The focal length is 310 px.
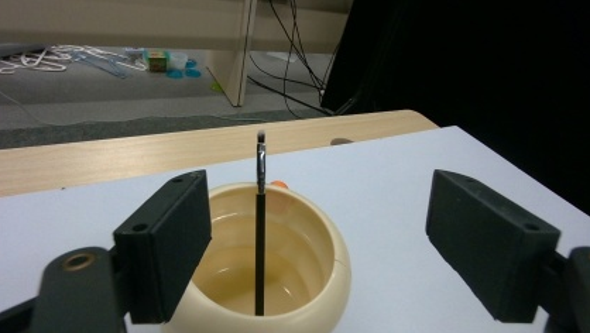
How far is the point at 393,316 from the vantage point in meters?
0.249

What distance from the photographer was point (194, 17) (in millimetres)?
1340

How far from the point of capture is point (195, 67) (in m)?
2.027

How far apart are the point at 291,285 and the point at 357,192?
16.6cm

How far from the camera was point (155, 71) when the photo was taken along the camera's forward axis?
1.865 meters

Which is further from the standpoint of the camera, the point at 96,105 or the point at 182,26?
the point at 96,105

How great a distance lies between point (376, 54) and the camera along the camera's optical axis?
51.68 inches

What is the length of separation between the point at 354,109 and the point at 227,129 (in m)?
1.123

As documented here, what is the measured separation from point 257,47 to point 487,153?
1310mm

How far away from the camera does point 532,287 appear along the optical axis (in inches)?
2.69

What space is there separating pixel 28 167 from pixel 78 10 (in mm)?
1173

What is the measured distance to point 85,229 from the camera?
0.250m

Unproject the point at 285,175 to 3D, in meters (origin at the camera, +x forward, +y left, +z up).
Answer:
(0.357, 0.011, -0.011)

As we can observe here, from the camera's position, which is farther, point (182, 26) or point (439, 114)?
point (182, 26)

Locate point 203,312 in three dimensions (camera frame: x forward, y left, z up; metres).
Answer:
(0.126, 0.038, -0.061)

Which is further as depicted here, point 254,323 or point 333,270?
point 333,270

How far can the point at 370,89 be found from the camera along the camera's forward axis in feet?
4.497

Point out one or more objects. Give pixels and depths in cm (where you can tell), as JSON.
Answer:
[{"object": "cream holder", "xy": [268, 268]}, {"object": "black pen", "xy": [260, 236], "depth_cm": 14.7}]
